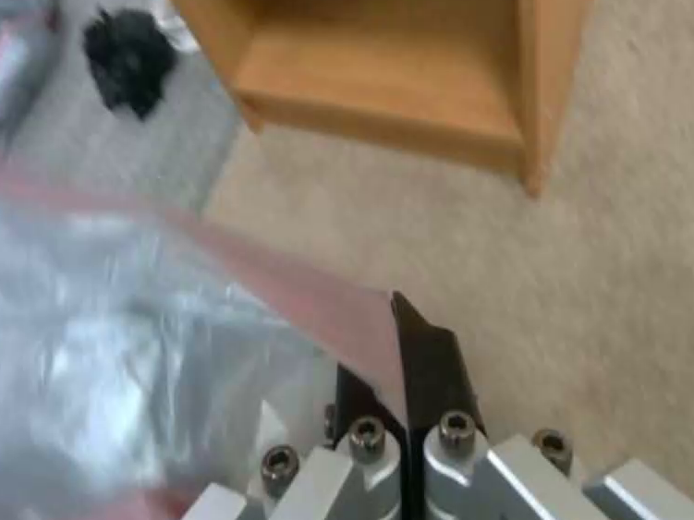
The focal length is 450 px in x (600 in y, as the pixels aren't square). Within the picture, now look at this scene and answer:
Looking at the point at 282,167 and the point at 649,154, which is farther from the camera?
the point at 282,167

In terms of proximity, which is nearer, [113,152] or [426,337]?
[426,337]

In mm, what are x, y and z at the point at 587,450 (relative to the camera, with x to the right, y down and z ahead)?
(199, 118, 363)

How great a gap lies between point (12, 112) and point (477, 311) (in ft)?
3.034

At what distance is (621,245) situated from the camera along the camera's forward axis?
41.0 centimetres

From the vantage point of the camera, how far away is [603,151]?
447mm

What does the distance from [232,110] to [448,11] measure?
34.2 centimetres

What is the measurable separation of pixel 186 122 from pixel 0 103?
416 millimetres

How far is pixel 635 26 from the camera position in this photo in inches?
18.95

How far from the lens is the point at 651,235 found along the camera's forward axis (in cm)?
40.4

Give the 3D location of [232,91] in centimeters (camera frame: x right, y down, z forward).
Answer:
(-14.7, -16.2, 58.8)

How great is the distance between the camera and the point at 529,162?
1.371ft

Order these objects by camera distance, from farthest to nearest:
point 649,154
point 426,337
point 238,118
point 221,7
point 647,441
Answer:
point 238,118, point 221,7, point 649,154, point 647,441, point 426,337

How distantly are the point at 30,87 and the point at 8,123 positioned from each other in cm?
6.7

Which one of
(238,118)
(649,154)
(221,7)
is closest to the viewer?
(649,154)

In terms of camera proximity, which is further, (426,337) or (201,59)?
(201,59)

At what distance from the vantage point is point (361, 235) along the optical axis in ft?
1.705

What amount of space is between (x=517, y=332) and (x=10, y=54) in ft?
3.078

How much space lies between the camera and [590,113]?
46.6 cm

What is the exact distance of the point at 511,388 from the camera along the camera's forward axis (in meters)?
0.402

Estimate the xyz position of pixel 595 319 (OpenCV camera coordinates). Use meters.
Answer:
(0.223, 0.040, 0.396)

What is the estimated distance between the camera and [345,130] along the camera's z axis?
56.0 centimetres

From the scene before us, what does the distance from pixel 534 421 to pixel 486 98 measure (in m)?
0.232
